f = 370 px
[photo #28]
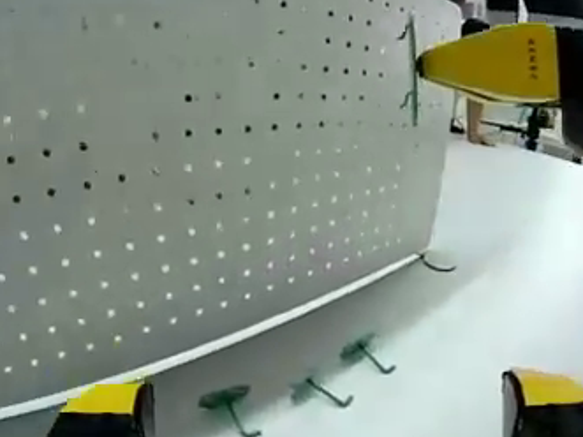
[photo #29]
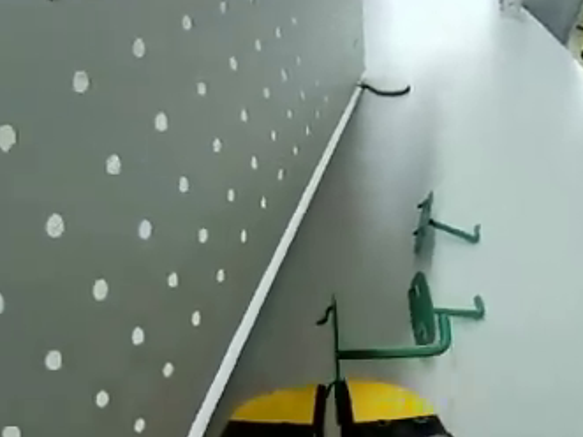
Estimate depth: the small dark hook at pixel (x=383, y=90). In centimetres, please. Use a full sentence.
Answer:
The distance between the camera and the small dark hook at pixel (x=383, y=90) comes out to 39.9 centimeters.
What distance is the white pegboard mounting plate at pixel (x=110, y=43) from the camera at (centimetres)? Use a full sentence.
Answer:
From the viewpoint of this photo, the white pegboard mounting plate at pixel (x=110, y=43) is 8.5 centimeters away.
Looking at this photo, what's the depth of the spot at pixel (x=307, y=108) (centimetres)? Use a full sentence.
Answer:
The camera sees the spot at pixel (x=307, y=108) at a depth of 24.7 centimeters.
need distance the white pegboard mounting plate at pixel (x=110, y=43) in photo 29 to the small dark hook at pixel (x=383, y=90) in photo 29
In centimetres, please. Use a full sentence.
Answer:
The distance of the white pegboard mounting plate at pixel (x=110, y=43) in photo 29 from the small dark hook at pixel (x=383, y=90) in photo 29 is about 36.3 centimeters.
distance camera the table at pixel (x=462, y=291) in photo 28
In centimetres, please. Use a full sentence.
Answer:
The table at pixel (x=462, y=291) in photo 28 sits 44.7 centimeters from the camera.
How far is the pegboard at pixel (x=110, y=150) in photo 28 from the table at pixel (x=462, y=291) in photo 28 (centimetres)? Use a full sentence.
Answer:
The distance of the pegboard at pixel (x=110, y=150) in photo 28 from the table at pixel (x=462, y=291) in photo 28 is about 43.3 centimeters.
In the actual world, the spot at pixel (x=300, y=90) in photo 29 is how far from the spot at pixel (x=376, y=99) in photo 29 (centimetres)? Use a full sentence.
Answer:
The segment joining the spot at pixel (x=300, y=90) in photo 29 and the spot at pixel (x=376, y=99) in photo 29 has a length of 18.7 centimeters.
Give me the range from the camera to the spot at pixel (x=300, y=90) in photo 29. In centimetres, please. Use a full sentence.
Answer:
Relative to the camera, the spot at pixel (x=300, y=90) in photo 29 sits at a depth of 23.1 centimeters.
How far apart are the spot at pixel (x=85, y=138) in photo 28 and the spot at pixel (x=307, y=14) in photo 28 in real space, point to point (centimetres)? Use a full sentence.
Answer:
As the crow flies, the spot at pixel (x=85, y=138) in photo 28 to the spot at pixel (x=307, y=14) in photo 28 is 20.1 centimeters.
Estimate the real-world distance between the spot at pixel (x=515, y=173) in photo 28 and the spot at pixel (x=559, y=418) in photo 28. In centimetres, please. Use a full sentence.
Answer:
The spot at pixel (x=559, y=418) in photo 28 lies at a distance from the spot at pixel (x=515, y=173) in photo 28 of about 128.0 centimeters.
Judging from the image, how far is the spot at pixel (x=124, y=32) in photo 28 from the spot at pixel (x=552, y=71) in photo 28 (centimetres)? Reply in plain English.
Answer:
Straight-line distance, the spot at pixel (x=124, y=32) in photo 28 to the spot at pixel (x=552, y=71) in photo 28: 23.5 centimeters.
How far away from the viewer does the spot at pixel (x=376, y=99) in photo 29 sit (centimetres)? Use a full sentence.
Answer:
The spot at pixel (x=376, y=99) in photo 29 has a depth from the camera of 38.9 centimeters.
